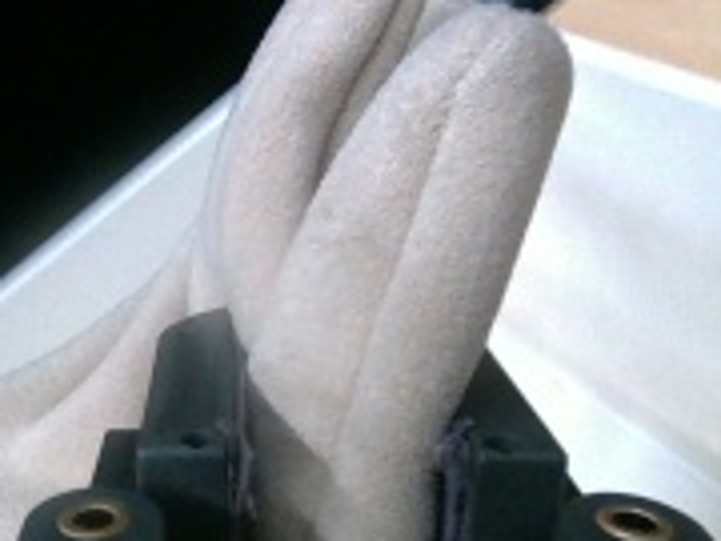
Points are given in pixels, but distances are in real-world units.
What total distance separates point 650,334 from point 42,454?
0.559 ft

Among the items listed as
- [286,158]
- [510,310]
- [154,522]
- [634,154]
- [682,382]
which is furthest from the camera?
[510,310]

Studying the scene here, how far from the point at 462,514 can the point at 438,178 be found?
3.2 cm

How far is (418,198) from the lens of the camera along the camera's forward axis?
0.290 ft

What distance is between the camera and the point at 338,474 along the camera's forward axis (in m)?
0.09

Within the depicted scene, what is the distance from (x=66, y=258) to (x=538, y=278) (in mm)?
143

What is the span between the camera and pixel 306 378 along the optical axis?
87 millimetres

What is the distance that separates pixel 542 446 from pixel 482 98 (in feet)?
0.11

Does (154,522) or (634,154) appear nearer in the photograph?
(154,522)

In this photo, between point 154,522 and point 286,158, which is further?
point 286,158

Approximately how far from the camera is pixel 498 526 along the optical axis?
0.08m

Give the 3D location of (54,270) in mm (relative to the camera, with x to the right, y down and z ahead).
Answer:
(-81, 0, 222)

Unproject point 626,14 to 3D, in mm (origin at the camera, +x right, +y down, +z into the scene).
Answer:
(120, -117, 435)

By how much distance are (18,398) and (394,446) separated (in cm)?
9.2

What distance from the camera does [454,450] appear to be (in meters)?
0.08

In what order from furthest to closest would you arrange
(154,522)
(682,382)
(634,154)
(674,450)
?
(674,450), (682,382), (634,154), (154,522)

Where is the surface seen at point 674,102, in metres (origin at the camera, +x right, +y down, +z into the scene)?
(0.059, -0.032, 0.181)

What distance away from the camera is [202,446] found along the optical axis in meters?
0.08

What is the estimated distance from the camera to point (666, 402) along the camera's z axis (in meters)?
0.27

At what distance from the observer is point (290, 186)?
0.10 meters

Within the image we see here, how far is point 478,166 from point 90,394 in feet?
0.28

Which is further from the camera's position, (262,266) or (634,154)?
(634,154)

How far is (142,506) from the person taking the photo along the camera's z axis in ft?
0.23
